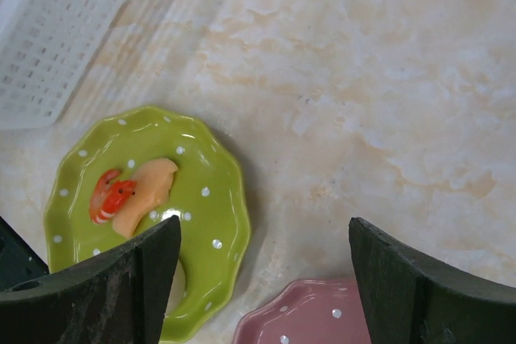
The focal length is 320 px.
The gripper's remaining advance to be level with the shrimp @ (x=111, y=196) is 0.07 m.
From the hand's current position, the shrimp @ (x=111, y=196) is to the left.
